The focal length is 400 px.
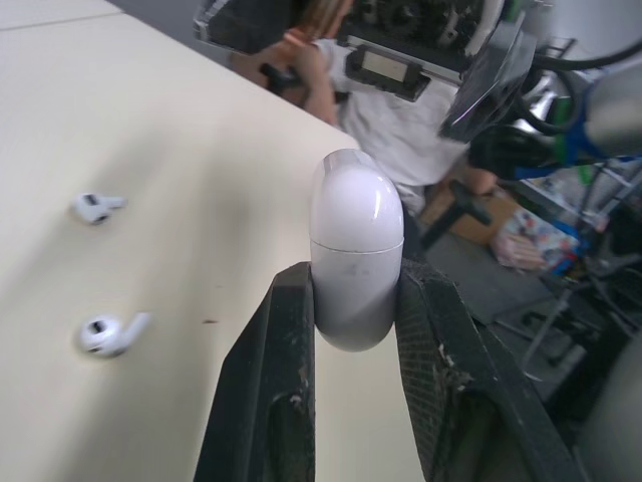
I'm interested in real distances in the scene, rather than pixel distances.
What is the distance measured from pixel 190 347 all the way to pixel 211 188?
153 millimetres

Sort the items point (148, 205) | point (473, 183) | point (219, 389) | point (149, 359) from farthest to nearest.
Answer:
1. point (473, 183)
2. point (148, 205)
3. point (149, 359)
4. point (219, 389)

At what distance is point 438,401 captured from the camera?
62 mm

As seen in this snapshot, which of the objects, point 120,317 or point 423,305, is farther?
point 120,317

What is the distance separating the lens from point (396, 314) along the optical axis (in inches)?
3.44

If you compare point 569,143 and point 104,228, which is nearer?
point 104,228

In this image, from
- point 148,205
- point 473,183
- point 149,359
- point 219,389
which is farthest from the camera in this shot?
point 473,183

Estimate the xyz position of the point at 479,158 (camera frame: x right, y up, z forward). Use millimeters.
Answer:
(124, 64, 308)

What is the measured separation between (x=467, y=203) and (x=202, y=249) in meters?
0.866

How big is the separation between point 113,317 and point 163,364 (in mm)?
30

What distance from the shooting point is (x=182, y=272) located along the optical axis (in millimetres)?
217

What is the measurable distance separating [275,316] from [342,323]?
0.020 meters

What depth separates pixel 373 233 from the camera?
0.079 m

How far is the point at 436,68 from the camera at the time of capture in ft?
0.472

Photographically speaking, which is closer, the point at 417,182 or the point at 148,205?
the point at 148,205

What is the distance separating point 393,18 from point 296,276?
11.2 cm

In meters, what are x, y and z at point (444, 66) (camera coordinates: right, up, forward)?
(0.045, 0.063, 0.142)

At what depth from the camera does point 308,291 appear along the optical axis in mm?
79

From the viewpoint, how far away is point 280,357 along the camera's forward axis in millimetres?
64

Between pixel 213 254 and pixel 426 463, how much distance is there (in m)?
0.196

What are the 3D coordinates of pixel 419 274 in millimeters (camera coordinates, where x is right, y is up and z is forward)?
(20, -7, 82)

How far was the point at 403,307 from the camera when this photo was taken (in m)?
0.083

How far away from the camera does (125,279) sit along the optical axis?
0.192 metres
